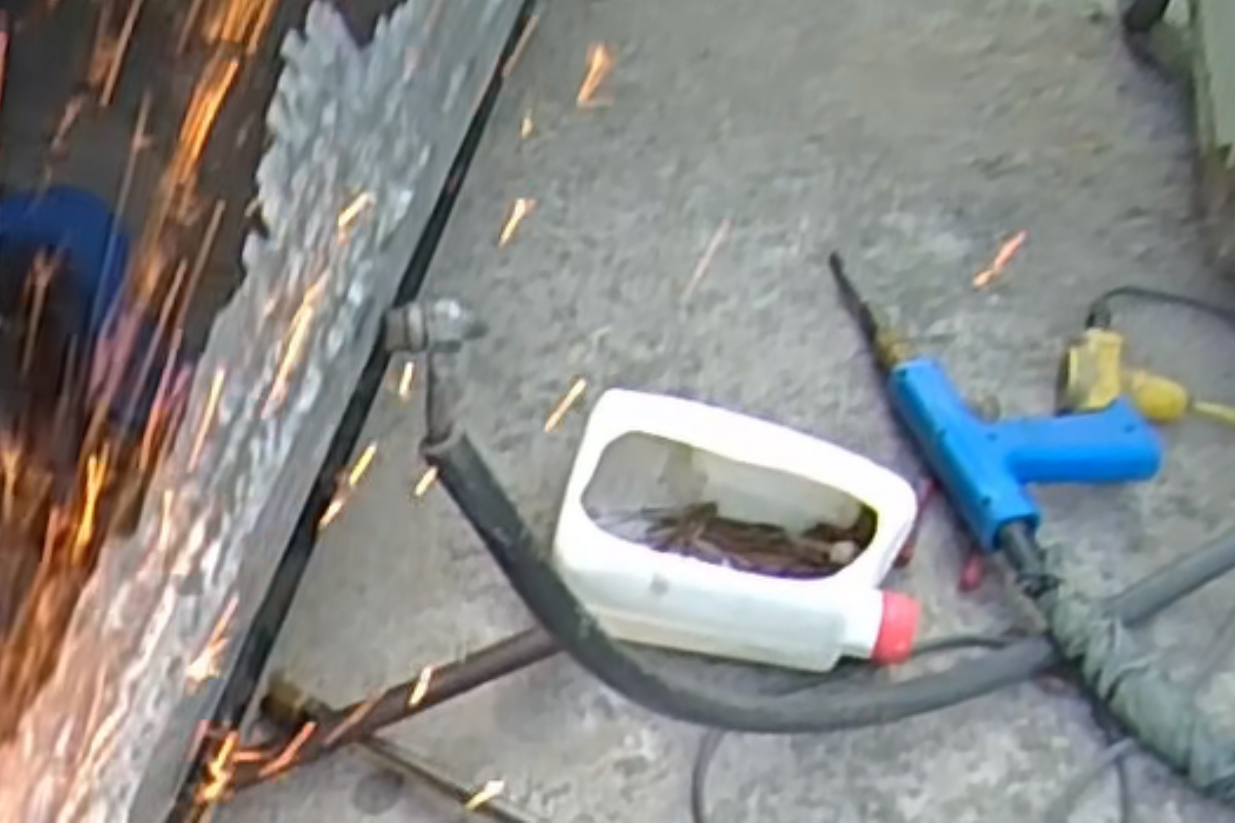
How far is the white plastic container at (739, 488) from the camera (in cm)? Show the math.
Edges: (553, 538), (919, 605)
Actual size ≈ 24.7 cm
Size in the image = √((919 − 553)² + (605 − 538)²) = 372 px
Focal length ≈ 1480 px
Distance = focal length × actual size / size in the image = 1480 × 24.7 / 372 = 98.3 cm
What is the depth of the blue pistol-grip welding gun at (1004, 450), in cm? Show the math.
Edges: (832, 273), (1162, 442)
Actual size ≈ 27.5 cm
Size in the image = √((1162 − 832)² + (442 − 273)²) = 371 px
Distance = focal length × actual size / size in the image = 1480 × 27.5 / 371 = 109.7 cm
